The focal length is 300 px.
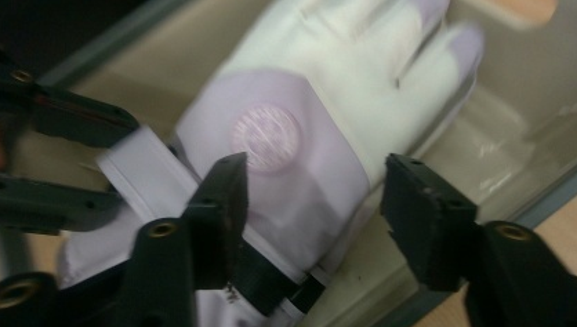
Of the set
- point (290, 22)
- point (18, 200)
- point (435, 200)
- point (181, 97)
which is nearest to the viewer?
point (435, 200)

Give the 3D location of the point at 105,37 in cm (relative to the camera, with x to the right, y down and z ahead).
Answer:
(-10.5, -7.2, 17.0)

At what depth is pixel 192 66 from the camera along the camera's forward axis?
205 mm

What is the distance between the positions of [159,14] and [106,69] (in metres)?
0.045

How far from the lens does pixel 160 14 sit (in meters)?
0.172

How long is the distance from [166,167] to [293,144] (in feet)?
0.182

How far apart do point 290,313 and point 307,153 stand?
2.42 inches

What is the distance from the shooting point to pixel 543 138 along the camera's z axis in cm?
17.5

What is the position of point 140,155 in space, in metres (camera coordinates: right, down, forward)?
(-0.065, -0.004, 0.130)

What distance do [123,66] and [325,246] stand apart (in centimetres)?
15.7

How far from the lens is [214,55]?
0.683 feet

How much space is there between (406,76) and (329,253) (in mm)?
84

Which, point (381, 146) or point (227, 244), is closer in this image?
point (227, 244)

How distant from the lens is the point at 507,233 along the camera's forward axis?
0.064m

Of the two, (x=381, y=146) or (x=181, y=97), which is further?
(x=181, y=97)

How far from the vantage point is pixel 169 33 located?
0.180m

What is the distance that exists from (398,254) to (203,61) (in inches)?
6.93

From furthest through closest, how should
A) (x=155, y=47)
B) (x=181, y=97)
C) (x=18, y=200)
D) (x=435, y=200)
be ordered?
1. (x=181, y=97)
2. (x=155, y=47)
3. (x=18, y=200)
4. (x=435, y=200)

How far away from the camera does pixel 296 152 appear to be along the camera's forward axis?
0.409ft

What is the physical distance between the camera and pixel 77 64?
0.549 ft

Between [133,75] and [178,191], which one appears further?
[133,75]

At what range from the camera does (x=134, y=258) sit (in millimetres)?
60

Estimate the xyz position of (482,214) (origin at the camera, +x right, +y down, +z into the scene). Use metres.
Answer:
(0.111, 0.029, 0.171)
